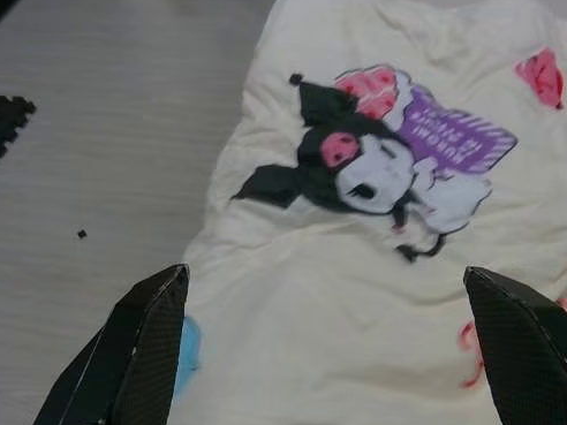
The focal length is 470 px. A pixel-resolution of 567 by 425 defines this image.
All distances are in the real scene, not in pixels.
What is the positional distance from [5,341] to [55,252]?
0.19 metres

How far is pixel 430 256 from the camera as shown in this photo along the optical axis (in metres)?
0.36

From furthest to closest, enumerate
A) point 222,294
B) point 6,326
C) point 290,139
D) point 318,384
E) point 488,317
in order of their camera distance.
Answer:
point 6,326
point 290,139
point 222,294
point 318,384
point 488,317

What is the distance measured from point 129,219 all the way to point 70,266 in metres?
0.15

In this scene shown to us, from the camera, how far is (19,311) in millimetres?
886

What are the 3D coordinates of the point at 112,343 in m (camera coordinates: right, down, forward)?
(-0.028, 0.022, 0.078)

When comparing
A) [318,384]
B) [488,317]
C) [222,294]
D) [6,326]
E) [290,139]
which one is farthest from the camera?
[6,326]

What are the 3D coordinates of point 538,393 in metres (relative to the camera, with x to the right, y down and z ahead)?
(0.044, 0.031, 0.080)

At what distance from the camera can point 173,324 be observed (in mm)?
101

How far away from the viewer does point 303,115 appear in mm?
474

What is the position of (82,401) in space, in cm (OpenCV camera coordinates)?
(-2.9, 2.7, 6.9)

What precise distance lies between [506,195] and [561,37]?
0.802 ft

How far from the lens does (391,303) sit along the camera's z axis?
33.4 centimetres

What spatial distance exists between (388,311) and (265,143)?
0.22m

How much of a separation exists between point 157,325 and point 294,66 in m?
0.46

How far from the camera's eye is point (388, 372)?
0.990 feet

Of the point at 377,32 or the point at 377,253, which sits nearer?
the point at 377,253

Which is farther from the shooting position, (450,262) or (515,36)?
(515,36)

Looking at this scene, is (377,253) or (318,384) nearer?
(318,384)

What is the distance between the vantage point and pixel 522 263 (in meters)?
0.35

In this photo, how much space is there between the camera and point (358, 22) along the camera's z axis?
1.780 ft

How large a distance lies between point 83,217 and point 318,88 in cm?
71.5

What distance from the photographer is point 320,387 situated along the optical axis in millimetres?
291
